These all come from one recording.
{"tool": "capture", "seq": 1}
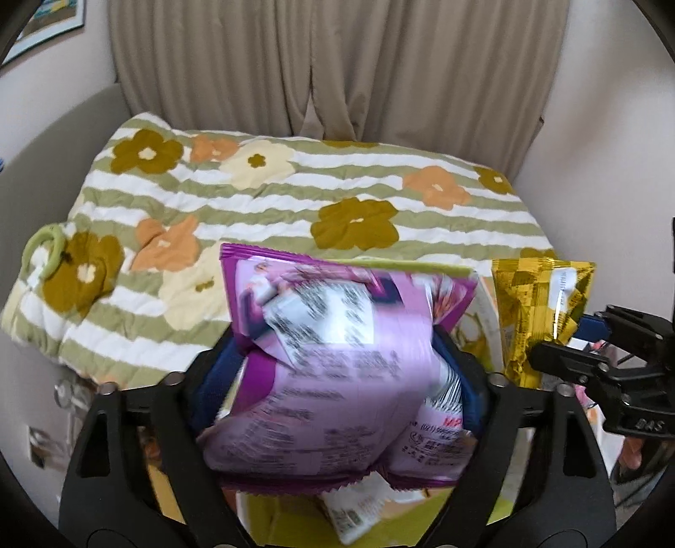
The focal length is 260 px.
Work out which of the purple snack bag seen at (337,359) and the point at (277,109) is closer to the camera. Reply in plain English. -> Of the purple snack bag seen at (337,359) and the point at (277,109), the lower depth value goes to the purple snack bag seen at (337,359).
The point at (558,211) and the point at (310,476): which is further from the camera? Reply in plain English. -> Checking the point at (558,211) against the point at (310,476), the farther from the camera turns out to be the point at (558,211).
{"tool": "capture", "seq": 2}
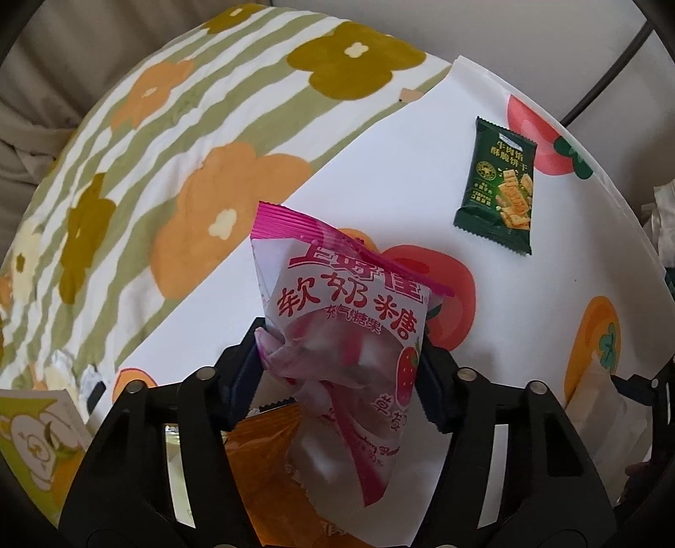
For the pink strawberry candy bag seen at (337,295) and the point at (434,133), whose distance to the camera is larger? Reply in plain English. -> Given the pink strawberry candy bag seen at (337,295) and the point at (434,133), the farther one from the lens is the point at (434,133).
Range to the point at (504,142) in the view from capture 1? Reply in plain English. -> The distance between the lens and the point at (504,142) in the view from capture 1 is 1155 millimetres.
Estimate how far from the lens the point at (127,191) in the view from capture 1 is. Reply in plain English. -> The depth of the point at (127,191) in the view from capture 1 is 637 millimetres.
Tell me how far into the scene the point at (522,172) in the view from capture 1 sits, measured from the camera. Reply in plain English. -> The point at (522,172) in the view from capture 1 appears at a camera distance of 1192 millimetres.
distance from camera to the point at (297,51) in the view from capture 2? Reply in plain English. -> The range from the camera to the point at (297,51) in the view from capture 2 is 448 millimetres.
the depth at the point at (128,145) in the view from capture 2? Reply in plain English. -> The camera sees the point at (128,145) in the view from capture 2 at a depth of 415 millimetres.
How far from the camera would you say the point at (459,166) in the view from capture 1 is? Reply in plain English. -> The camera is separated from the point at (459,166) in the view from capture 1 by 1112 millimetres.
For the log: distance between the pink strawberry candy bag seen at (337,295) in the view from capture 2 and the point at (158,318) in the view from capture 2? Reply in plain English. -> A string stretched from the pink strawberry candy bag seen at (337,295) in the view from capture 2 to the point at (158,318) in the view from capture 2 would measure 341 millimetres.
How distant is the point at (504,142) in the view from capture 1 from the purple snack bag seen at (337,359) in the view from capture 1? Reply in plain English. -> The estimated distance from the point at (504,142) in the view from capture 1 to the purple snack bag seen at (337,359) in the view from capture 1 is 1610 millimetres.
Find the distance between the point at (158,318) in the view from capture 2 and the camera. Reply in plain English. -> The point at (158,318) in the view from capture 2 has a depth from the camera of 301 millimetres.
